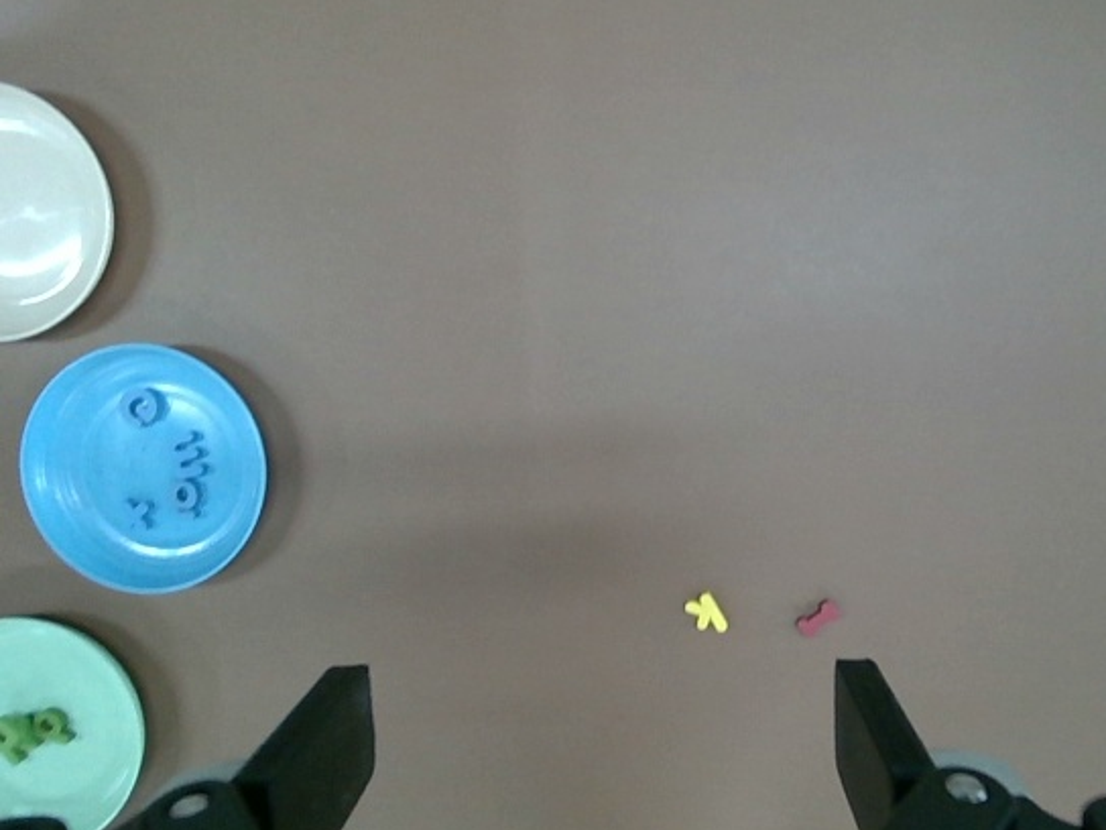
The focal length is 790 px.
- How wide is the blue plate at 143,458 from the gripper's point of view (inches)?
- 7.6 in.
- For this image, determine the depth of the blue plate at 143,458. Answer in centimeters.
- 63.1 cm.
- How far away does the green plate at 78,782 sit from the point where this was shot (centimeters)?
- 65.0 cm.
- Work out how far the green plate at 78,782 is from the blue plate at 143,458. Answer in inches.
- 11.0 in.
